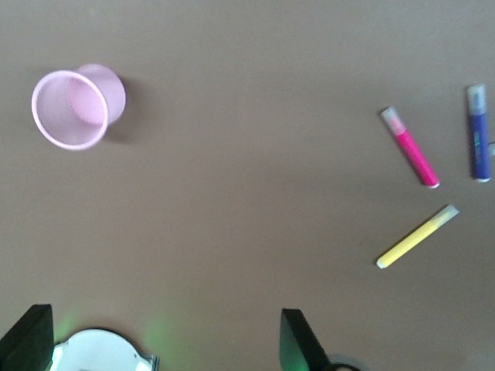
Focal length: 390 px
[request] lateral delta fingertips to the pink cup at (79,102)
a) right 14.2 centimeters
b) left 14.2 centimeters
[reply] b
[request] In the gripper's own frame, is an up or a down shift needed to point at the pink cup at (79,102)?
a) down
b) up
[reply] b
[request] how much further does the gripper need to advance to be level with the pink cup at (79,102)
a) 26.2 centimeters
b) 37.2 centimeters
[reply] b
